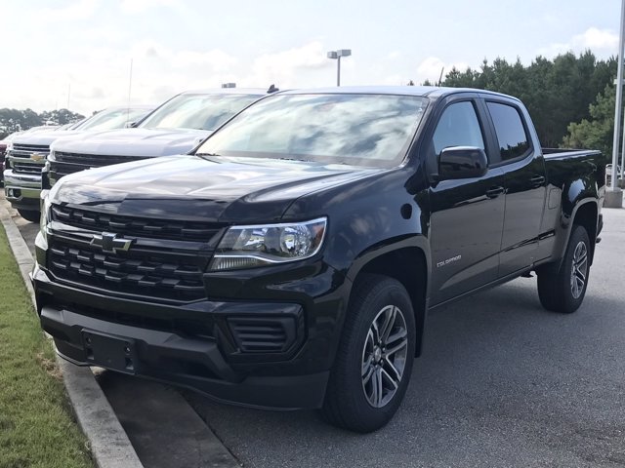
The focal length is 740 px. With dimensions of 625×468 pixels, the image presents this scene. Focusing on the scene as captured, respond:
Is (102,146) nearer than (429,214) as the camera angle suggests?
No

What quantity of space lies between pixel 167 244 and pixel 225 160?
135 centimetres

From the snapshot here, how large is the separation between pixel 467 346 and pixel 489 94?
6.45 feet

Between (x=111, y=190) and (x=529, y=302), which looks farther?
(x=529, y=302)

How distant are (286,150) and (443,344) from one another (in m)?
2.11

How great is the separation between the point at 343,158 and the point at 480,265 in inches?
52.6

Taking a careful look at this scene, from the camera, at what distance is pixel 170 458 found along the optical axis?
365 cm

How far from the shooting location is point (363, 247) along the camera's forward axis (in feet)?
12.0

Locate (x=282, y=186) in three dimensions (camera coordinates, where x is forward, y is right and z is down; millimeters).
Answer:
(3670, -148, -235)

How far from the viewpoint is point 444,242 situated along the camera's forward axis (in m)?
4.50

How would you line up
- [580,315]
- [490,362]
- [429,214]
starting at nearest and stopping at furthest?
[429,214]
[490,362]
[580,315]

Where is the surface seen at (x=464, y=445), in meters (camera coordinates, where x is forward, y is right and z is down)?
(3.91, 0.80, 1.12)

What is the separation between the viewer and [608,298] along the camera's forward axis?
24.7 feet

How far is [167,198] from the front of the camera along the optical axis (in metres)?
3.53

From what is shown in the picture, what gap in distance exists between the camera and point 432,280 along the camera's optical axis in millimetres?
4449

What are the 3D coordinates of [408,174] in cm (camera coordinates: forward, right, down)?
(421, 55, -34)

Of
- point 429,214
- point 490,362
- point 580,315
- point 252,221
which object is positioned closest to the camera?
point 252,221

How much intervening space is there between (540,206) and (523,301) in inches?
67.0

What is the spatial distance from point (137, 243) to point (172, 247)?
0.65 ft

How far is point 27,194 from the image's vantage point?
10414mm

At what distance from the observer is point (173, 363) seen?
344 centimetres

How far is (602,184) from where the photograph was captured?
286 inches

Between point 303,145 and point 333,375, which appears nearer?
point 333,375
